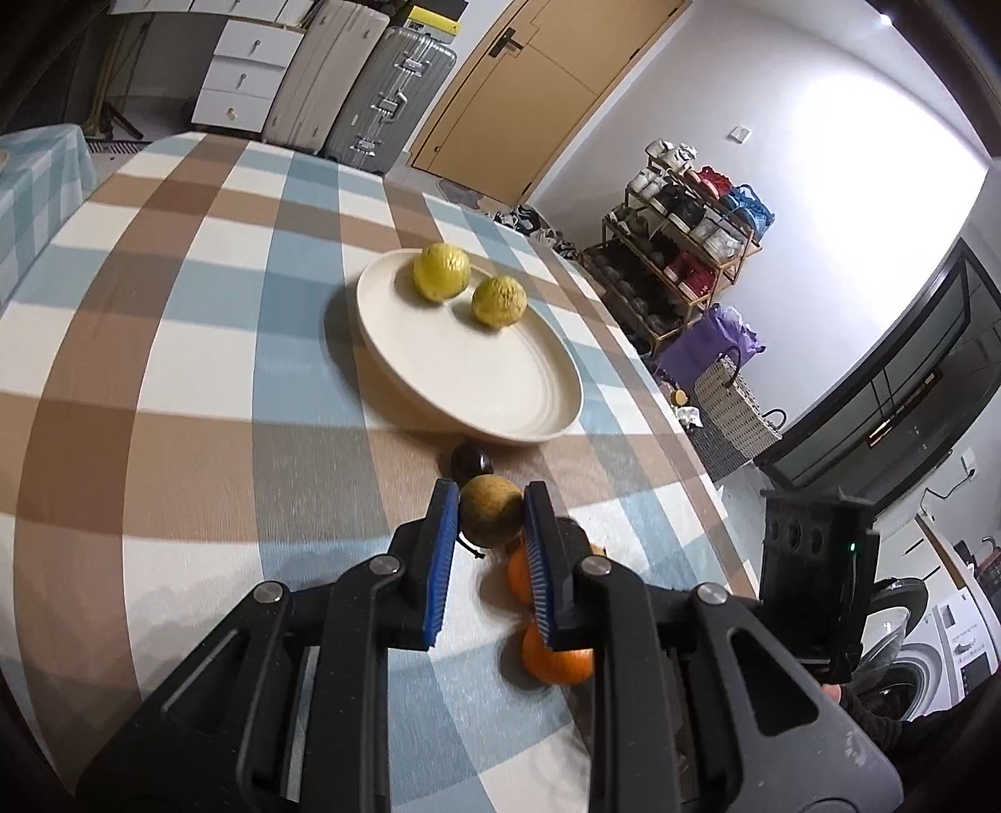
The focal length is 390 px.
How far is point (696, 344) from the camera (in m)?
1.622
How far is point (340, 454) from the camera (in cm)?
22.1
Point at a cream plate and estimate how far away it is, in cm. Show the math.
Position in the image: (508, 385)
Opposite edges: (362, 274), (575, 418)
Apparent size = √((575 - 362)² + (418 - 274)²) = 257 px
Real size ≈ 22.7 cm
Depth = focal length × real size / apparent size = 390 × 22.7 / 257 = 34.4 cm
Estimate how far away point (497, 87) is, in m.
2.173
